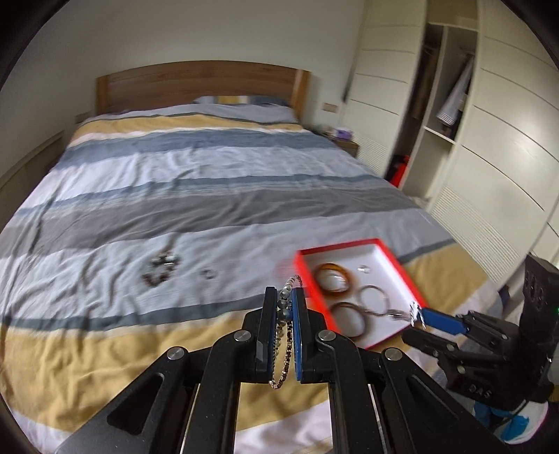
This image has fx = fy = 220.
**Question:** How far does the camera sit from the bedcover located at x=174, y=195, in inches? Answer in a sentence.
**Answer:** The estimated depth of the bedcover located at x=174, y=195 from the camera is 20.6 inches.

**Question:** I need the actual distance from point x=465, y=264 to point x=393, y=290, not the on-screen one. (Unit: inches) Answer in a sentence.
**Answer:** As the crow flies, point x=465, y=264 to point x=393, y=290 is 14.2 inches.

**Question:** Length of the straight line joining point x=287, y=152 and point x=239, y=73, in inches? Answer in a sentence.
**Answer:** Between point x=287, y=152 and point x=239, y=73, the distance is 43.0 inches.

**Question:** point x=129, y=165 vs point x=186, y=319, which is further away
Answer in a sentence.
**Answer:** When point x=129, y=165 and point x=186, y=319 are compared by camera distance, the farther is point x=129, y=165.

**Question:** Check the photo: how much farther is point x=239, y=73 than point x=287, y=152, in inches? Answer in a sentence.
**Answer:** The extra depth of point x=239, y=73 over point x=287, y=152 is 16.2 inches.

**Question:** Which is nearer to the camera, would you say: point x=465, y=264 or point x=393, y=290? Answer in a sentence.
**Answer:** Of point x=465, y=264 and point x=393, y=290, the camera is closer to point x=393, y=290.

**Question:** Estimate the distance from the camera to point x=217, y=123. (Unit: inches) Answer in a sentence.
**Answer:** From the viewpoint of this photo, point x=217, y=123 is 46.2 inches away.

